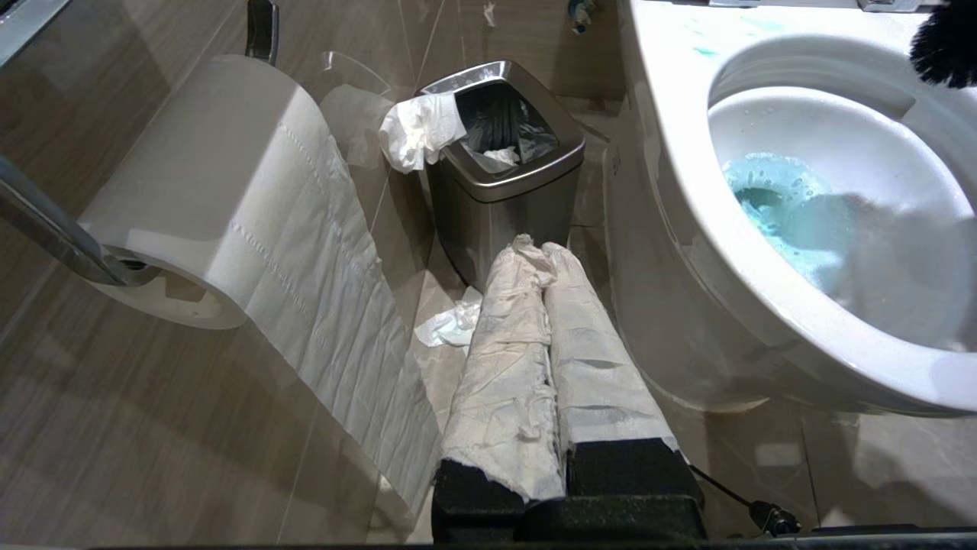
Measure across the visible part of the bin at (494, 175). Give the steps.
Actual size ≈ 22.6 cm
Edge pixels: (430, 186), (583, 160)
Size in the image = √((583 − 430)² + (186 − 160)²) = 155 px
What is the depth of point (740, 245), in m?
0.419
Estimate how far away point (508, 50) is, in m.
1.086
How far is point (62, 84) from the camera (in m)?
0.224
